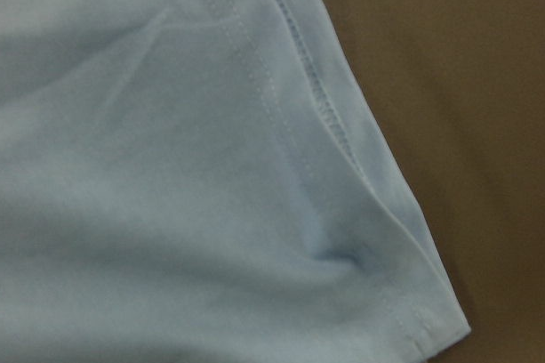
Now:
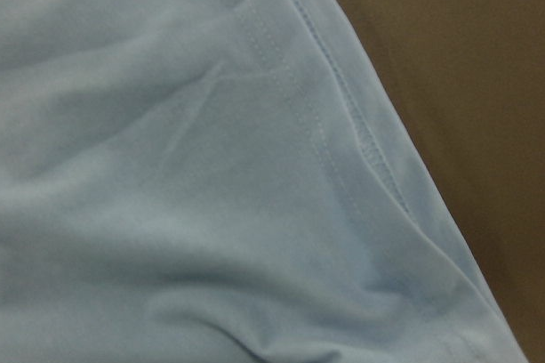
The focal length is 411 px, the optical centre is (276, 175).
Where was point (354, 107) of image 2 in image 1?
[309, 63]
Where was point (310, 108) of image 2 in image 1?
[262, 62]
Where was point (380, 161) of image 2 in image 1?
[336, 122]
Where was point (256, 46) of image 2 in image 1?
out of view
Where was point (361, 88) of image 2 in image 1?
[317, 43]
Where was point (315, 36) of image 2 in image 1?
out of view
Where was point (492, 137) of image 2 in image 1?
[456, 100]
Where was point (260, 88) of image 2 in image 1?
[209, 39]
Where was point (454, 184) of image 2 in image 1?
[414, 149]
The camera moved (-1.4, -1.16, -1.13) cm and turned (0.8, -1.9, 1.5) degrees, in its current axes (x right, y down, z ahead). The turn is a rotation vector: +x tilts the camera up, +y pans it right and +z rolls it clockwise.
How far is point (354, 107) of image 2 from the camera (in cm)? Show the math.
Match in image 1: (309, 63)
Lens distortion: small
Without the rotation = (309, 63) rotated by (-0.8, 1.9, -1.5) degrees = (320, 68)
Shift in y = 68 − 107 = -39 px
Pixels from centre = 68 − 175 = -107 px
Depth = (focal length × move down − pixels from centre × move ahead) ÷ shift = (411 × (-1.16) − (-107) × (-1.13)) ÷ (-39) = (-476.76 − 120.91) ÷ (-39) = -597.67 ÷ (-39) = 15.3 cm
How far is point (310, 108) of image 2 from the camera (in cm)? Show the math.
Match in image 1: (262, 62)
Lens distortion: small
Without the rotation = (262, 62) rotated by (-0.8, 1.9, -1.5) degrees = (273, 68)
Shift in y = 68 − 108 = -40 px
Pixels from centre = 68 − 175 = -107 px
Depth = (focal length × move down − pixels from centre × move ahead) ÷ shift = (411 × (-1.16) − (-107) × (-1.13)) ÷ (-40) = (-476.76 − 120.91) ÷ (-40) = -597.67 ÷ (-40) = 14.9 cm
